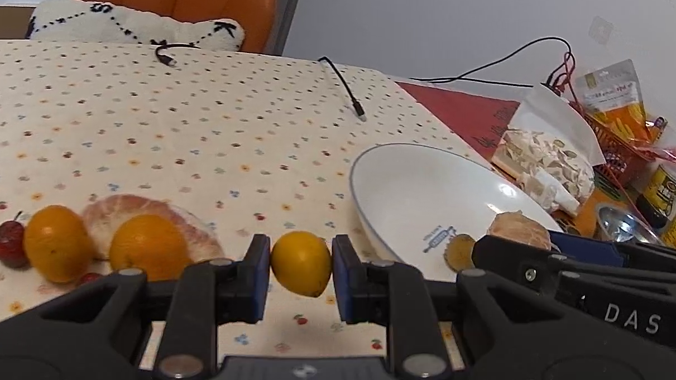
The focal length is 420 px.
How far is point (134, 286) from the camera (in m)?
0.088
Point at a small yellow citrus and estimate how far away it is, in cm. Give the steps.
Pixel: (300, 255)
Edge pixels: (293, 292), (308, 232)
Size in pixels = √((308 - 293)² + (292 - 232)²) = 62 px
Physical size ≈ 2.3 cm
Depth = focal length × physical size / size in pixels = 420 × 2.3 / 62 = 15.6 cm
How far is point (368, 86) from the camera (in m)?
0.609
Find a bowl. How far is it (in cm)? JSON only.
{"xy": [415, 195], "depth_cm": 34.9}
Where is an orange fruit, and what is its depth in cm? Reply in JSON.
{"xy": [58, 245], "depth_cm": 17.1}
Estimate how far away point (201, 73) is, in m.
0.474
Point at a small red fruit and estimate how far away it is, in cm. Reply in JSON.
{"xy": [8, 250], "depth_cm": 17.1}
